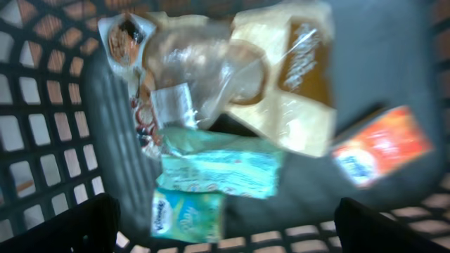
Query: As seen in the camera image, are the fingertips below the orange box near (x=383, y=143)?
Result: Yes.
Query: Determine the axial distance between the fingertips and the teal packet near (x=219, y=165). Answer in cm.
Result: Roughly 11.6 cm ahead of the tips.
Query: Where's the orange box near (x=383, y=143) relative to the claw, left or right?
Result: The answer is right.
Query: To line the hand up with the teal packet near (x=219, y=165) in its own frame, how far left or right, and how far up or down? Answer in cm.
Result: You'd move 0.7 cm left and 6.1 cm down.
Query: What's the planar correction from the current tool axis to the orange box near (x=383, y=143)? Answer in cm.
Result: It's 15.6 cm right and 4.1 cm down in the gripper's frame.
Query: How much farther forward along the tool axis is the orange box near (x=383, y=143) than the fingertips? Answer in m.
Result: Looks like 0.123 m.
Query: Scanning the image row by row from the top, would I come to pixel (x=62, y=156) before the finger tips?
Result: Yes.
